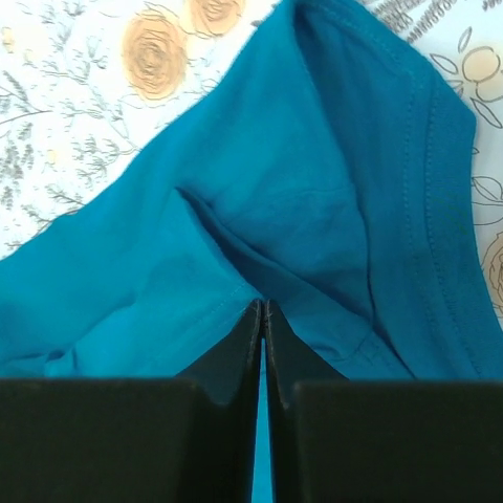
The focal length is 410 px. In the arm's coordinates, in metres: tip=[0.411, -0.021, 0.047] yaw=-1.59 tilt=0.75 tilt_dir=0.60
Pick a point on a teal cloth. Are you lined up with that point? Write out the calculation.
Teal cloth: at (309, 189)
Where the gripper would land if it went straight down: (293, 286)
Gap right in the picture: about 0.007 m
Gap up in the picture: about 0.041 m
Picture right, in the arm's axes = (cos(yaw), sin(yaw)) = (cos(-1.59), sin(-1.59)) = (-0.019, -1.000)
Picture up, in the arm's axes = (-sin(yaw), cos(yaw)) = (1.000, -0.019)
Move = gap right * picture right + gap up * picture up = 0.007 * (-0.019, -1.000) + 0.041 * (1.000, -0.019) = (0.041, -0.008) m
Goal = tip + move = (0.411, -0.021) + (0.041, -0.008) = (0.452, -0.029) m
Distance to move = sqrt(0.041^2 + (-0.008)^2) = 0.042 m
Lined up (within 0.02 m)? 0.042 >= 0.02, so no
